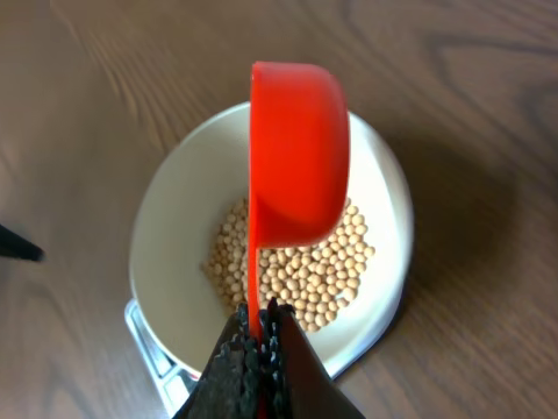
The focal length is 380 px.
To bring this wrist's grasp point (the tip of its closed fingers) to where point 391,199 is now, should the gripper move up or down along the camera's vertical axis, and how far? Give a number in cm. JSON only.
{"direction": "up", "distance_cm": 3.9}

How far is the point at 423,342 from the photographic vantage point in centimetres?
25.3

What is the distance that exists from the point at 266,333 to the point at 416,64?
0.314 meters

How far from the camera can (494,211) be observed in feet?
0.878

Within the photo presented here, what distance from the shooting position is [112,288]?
1.178 feet

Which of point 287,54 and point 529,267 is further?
point 287,54

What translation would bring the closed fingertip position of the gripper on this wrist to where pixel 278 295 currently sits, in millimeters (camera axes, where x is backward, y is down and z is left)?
(-153, 22, -7)

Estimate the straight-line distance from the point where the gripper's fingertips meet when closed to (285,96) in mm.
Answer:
68

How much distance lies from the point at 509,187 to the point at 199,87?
31.3 cm

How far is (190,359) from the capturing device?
0.199 meters

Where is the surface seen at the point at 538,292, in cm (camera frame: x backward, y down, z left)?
(-24.3, 5.1, -15.9)

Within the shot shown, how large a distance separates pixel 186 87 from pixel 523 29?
12.60 inches

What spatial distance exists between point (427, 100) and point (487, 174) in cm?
7.8

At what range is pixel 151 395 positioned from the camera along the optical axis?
0.304 m

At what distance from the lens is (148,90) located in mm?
450

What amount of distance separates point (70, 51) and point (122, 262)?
38.6 cm

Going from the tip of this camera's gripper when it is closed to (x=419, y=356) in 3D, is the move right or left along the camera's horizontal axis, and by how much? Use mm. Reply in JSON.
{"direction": "right", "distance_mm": 98}

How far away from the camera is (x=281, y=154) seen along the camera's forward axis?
0.102 m

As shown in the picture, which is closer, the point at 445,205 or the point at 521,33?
the point at 445,205

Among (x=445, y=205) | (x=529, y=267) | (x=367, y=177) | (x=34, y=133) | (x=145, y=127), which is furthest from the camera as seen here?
(x=34, y=133)

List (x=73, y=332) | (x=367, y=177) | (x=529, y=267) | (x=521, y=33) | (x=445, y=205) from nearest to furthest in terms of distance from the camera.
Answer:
(x=367, y=177) → (x=529, y=267) → (x=445, y=205) → (x=521, y=33) → (x=73, y=332)

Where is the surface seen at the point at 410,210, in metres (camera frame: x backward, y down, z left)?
(-0.183, 0.000, -0.062)

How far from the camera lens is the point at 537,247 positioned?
9.91 inches

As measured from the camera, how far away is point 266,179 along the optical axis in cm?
10.1

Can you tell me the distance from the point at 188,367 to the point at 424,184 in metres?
0.210

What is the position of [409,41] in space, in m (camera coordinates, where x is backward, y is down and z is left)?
(-0.342, -0.149, -0.115)
